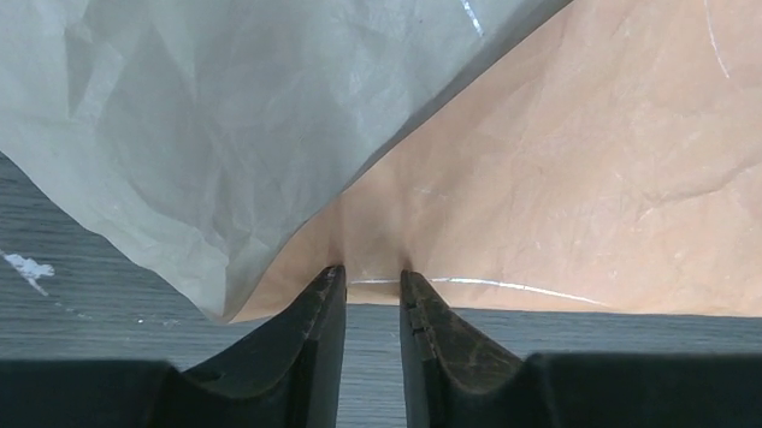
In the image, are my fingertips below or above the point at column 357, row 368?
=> above
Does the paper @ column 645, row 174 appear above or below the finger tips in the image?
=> above
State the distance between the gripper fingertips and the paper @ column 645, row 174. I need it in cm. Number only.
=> 8.4
